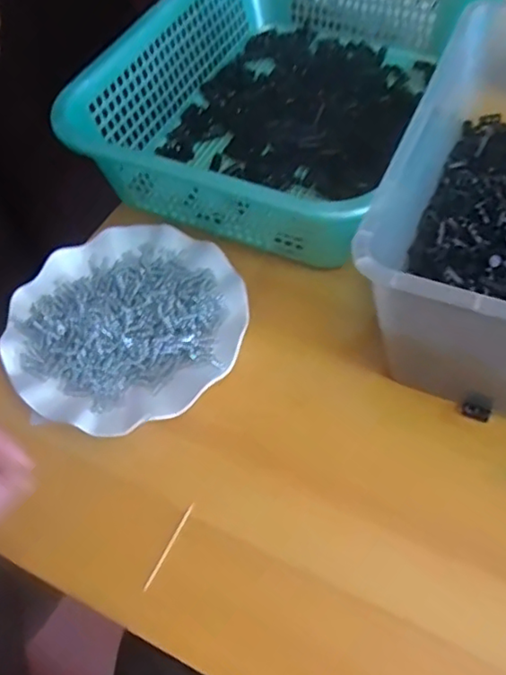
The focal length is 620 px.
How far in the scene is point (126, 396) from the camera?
45.4 cm

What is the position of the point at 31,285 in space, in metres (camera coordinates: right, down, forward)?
(-0.178, -0.042, 0.505)

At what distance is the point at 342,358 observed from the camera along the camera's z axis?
0.467 m

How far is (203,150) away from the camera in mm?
603

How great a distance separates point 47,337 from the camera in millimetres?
472

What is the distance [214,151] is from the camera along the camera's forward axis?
0.601 m

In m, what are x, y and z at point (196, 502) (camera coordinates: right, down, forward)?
(-0.037, 0.108, 0.413)

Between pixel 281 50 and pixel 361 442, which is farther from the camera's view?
pixel 281 50

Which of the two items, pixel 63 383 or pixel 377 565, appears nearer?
pixel 377 565

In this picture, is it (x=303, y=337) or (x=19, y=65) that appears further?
(x=19, y=65)

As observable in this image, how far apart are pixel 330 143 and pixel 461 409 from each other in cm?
28.8

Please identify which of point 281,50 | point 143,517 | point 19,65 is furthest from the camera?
point 19,65

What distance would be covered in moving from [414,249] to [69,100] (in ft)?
1.008

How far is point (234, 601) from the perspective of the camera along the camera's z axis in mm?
383

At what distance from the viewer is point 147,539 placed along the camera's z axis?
402 mm

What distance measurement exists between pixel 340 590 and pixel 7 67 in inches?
27.72

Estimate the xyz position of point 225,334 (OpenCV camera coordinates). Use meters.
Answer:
(-0.020, -0.003, 0.467)

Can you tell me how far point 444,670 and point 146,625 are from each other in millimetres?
175

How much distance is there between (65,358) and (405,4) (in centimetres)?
51.8

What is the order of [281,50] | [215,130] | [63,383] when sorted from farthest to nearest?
[281,50] → [215,130] → [63,383]

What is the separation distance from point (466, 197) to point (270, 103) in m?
0.248

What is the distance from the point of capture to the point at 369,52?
67.4cm

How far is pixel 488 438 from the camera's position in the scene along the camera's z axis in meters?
0.421
